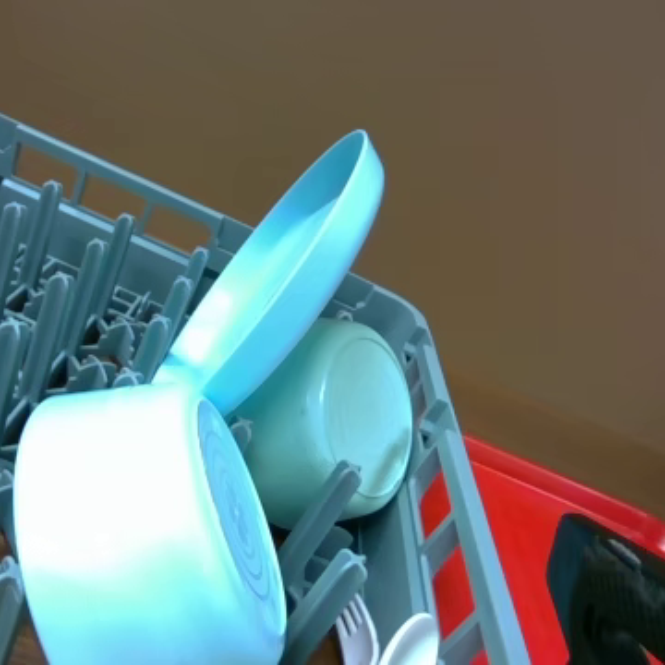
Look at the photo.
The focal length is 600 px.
the white spoon L-R distance from jaws:
2.3 inches to the right
jaw tips to the white spoon forward along the gripper's axis:
3.3 inches
